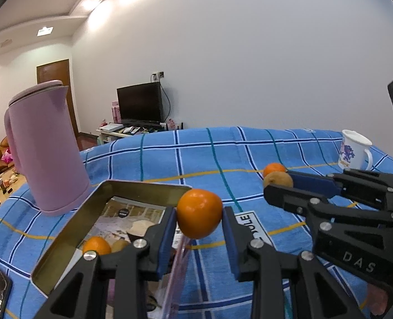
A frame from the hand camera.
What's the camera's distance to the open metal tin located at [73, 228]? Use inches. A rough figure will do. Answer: 6 inches.
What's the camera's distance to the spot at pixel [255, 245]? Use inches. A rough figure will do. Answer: 3 inches.
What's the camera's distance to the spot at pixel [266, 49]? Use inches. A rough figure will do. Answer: 41 inches.
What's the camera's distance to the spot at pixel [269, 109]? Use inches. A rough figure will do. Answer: 49 inches.
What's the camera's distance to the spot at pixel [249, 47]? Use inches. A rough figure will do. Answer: 44 inches.
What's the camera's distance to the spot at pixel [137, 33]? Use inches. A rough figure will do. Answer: 63 inches.
